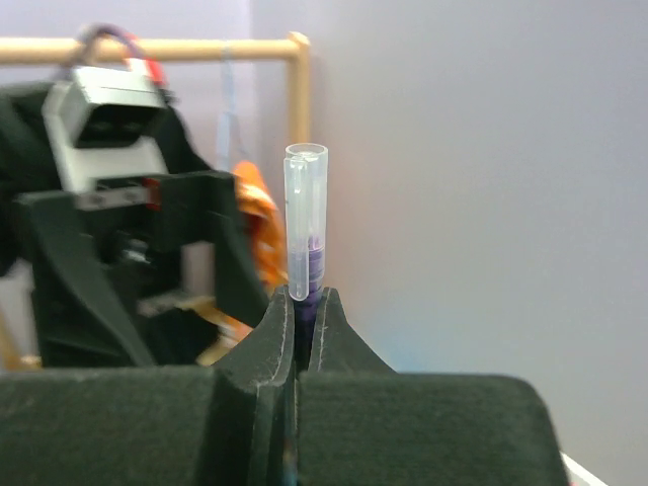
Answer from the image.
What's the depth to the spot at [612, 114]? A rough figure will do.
39 cm.
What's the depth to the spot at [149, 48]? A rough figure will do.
53 cm.
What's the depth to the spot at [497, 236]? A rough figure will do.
52 cm.
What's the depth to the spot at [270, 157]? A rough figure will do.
87 cm.
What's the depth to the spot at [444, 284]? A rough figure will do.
62 cm.
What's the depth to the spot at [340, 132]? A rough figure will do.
70 cm.
